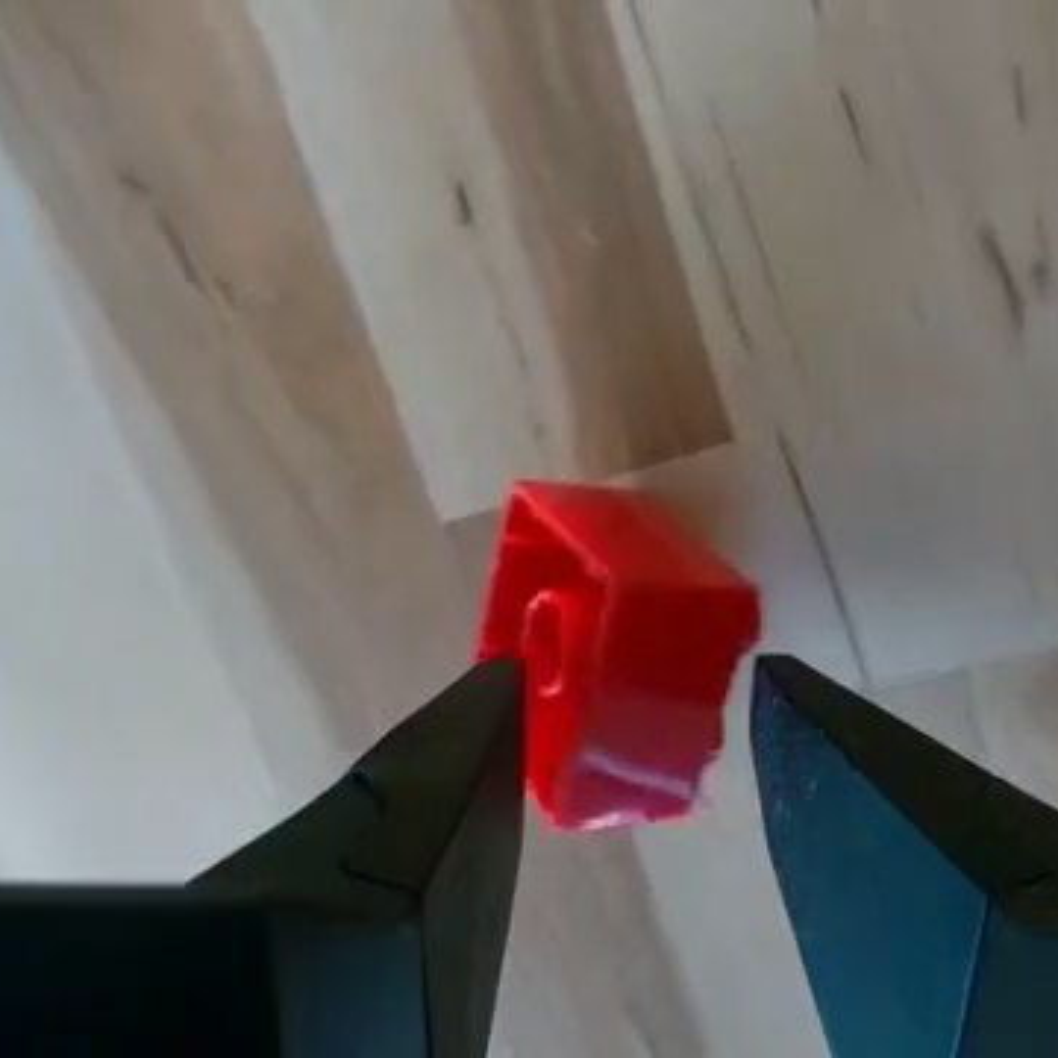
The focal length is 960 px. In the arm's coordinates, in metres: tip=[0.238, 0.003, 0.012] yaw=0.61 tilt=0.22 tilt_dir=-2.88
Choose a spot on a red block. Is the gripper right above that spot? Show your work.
Red block: at (624, 606)
Where the gripper would land: (655, 704)
Error right in the picture ≈ -0.004 m
Error up in the picture ≈ 0.012 m
Picture right, in the arm's axes = (cos(yaw), sin(yaw)) = (cos(0.61), sin(0.61)) = (0.820, 0.573)
Picture up, in the arm's axes = (-sin(yaw), cos(yaw)) = (-0.573, 0.820)
Move = error right × picture right + error up × picture up = -0.004 × (0.820, 0.573) + 0.012 × (-0.573, 0.820) = (-0.010, 0.008) m
Target = tip + move = (0.238, 0.003) + (-0.010, 0.008) = (0.228, 0.011) m
Distance to move = √((-0.010)² + 0.008²) = 0.013 m
Lined up (within 0.02 m)? 0.013 < 0.02, so yes
